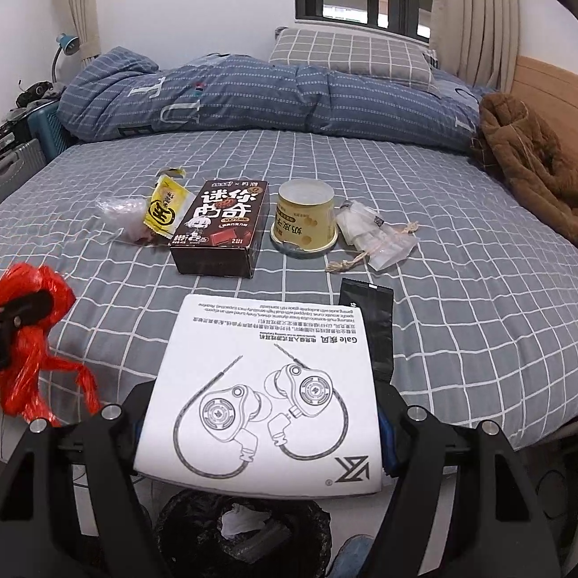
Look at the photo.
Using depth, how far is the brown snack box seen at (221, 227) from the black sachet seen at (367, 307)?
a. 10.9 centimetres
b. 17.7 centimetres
b. 17.7 centimetres
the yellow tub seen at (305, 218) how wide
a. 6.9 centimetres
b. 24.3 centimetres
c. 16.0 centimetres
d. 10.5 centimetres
a. 6.9 centimetres
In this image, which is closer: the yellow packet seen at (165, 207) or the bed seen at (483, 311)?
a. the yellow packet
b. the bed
b. the bed
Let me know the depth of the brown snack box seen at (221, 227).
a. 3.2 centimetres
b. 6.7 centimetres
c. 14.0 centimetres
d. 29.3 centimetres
d. 29.3 centimetres
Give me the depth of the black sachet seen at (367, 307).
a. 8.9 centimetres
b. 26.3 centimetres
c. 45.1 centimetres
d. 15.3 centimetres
b. 26.3 centimetres
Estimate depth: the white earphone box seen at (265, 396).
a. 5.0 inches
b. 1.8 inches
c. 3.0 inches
c. 3.0 inches
